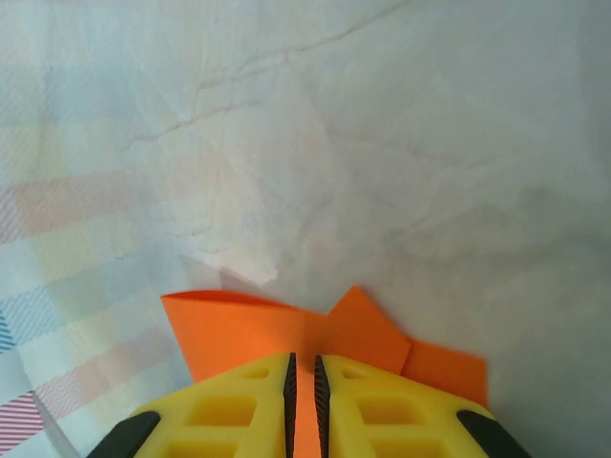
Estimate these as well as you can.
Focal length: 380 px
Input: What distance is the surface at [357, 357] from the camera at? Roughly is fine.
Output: ~8 centimetres.
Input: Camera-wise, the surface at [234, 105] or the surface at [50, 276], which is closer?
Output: The surface at [234, 105].
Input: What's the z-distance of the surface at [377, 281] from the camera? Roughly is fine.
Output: ~7 centimetres.
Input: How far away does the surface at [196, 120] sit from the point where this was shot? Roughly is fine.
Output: ~10 centimetres.
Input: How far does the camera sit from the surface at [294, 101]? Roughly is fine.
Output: ~7 centimetres.
